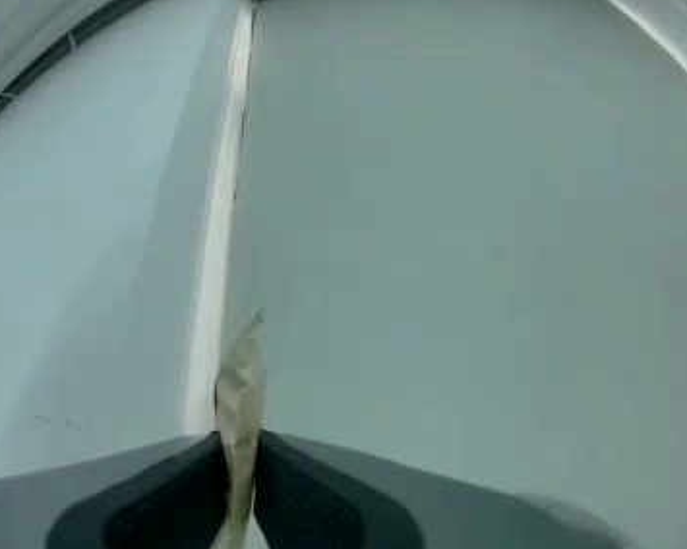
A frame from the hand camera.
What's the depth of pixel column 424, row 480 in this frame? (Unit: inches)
Approximately 3.0 inches
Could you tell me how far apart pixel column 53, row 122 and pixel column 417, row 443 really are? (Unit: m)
Approximately 1.090 metres
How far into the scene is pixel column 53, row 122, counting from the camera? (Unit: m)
Approximately 0.496 metres
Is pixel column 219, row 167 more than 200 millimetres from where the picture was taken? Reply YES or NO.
YES
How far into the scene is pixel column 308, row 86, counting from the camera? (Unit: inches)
Approximately 24.0 inches
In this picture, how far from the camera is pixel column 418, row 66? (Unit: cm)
Approximately 60.5 centimetres
